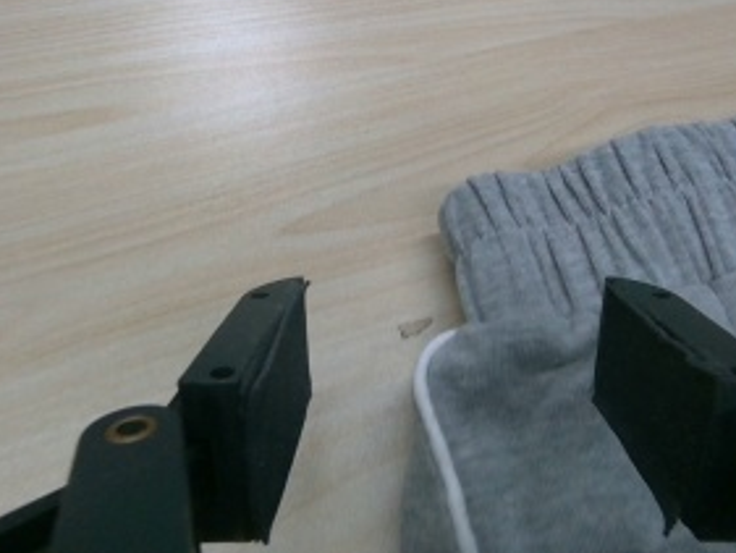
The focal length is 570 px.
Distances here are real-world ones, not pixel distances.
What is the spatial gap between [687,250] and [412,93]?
0.313ft

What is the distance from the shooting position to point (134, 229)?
0.512 ft

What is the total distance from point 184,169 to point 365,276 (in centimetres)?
6.2

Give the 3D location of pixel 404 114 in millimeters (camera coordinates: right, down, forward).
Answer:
(12, -51, 178)

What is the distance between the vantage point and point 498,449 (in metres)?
0.108

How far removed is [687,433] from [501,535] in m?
0.040

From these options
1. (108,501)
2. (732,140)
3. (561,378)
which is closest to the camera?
(108,501)

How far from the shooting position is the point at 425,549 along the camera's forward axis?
0.096 metres

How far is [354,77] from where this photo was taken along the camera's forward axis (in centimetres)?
18.5

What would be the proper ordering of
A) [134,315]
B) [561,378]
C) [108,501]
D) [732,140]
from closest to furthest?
1. [108,501]
2. [561,378]
3. [134,315]
4. [732,140]

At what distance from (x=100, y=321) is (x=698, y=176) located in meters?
0.168

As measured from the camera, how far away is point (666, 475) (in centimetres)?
7.6

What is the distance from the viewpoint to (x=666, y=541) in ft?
0.302

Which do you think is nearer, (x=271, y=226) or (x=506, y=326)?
(x=506, y=326)

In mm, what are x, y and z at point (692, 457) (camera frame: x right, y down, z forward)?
(42, 23, 69)

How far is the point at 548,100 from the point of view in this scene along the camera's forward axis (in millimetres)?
182

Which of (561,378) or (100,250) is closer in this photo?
(561,378)

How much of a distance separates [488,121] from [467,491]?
118mm

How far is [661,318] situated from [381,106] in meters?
0.122

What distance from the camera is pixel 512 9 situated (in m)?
0.204

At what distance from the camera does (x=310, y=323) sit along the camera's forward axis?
0.144m

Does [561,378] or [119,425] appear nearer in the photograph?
[119,425]

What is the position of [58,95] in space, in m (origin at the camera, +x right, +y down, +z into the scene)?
(-0.093, -0.055, 0.178)
